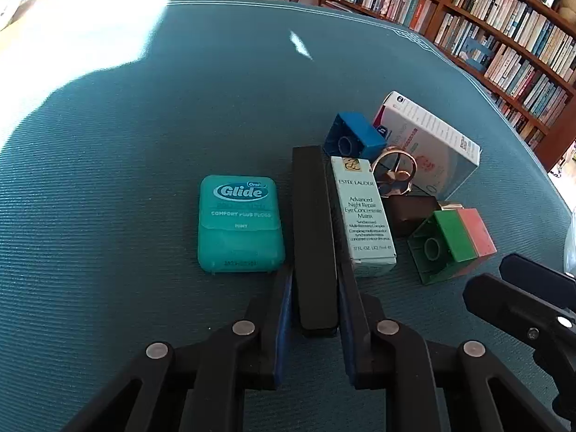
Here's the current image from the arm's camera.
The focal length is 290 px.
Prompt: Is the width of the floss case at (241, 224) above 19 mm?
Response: Yes

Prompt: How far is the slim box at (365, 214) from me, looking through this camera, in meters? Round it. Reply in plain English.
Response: The slim box at (365, 214) appears at a camera distance of 0.15 m.

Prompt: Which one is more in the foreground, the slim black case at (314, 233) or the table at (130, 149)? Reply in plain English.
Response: Between the slim black case at (314, 233) and the table at (130, 149), the lens is nearest to the slim black case.

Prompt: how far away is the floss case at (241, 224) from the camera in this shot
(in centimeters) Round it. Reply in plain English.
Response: The distance between the lens and the floss case at (241, 224) is 13 cm.

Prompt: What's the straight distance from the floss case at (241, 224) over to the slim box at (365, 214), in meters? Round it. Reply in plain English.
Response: In the real scene, the floss case at (241, 224) and the slim box at (365, 214) are separated by 0.06 m, point to point.

